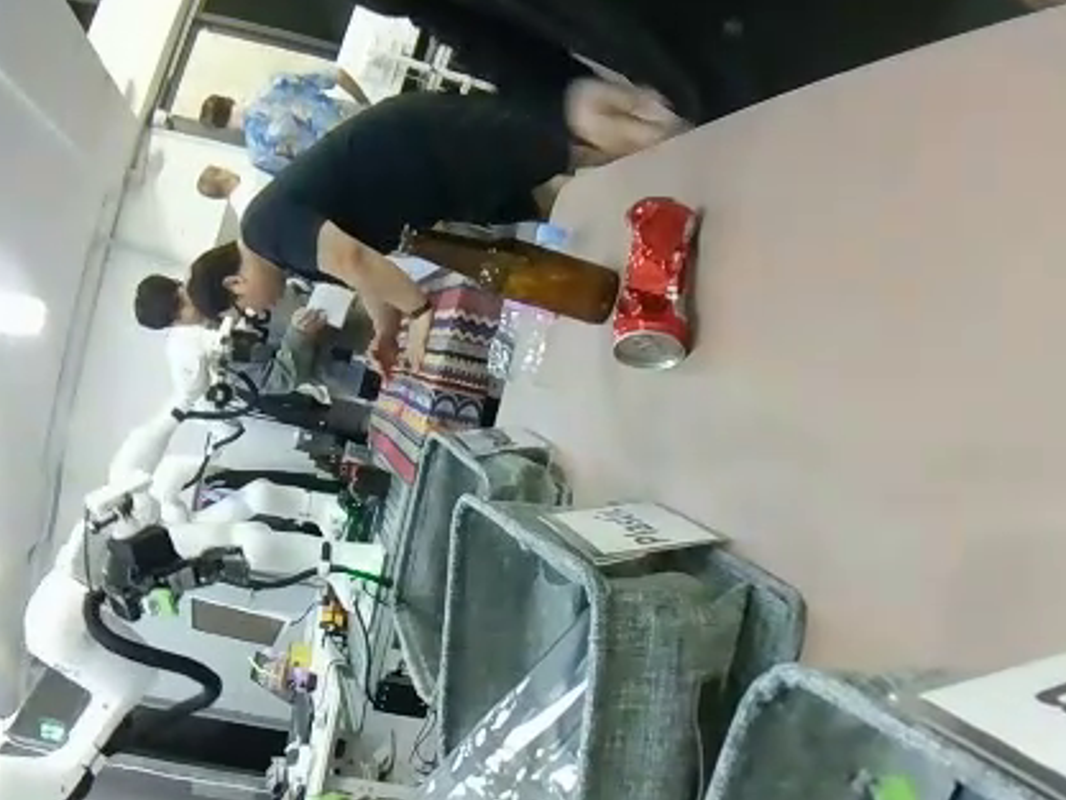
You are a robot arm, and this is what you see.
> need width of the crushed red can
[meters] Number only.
0.046
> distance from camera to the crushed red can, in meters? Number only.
0.625
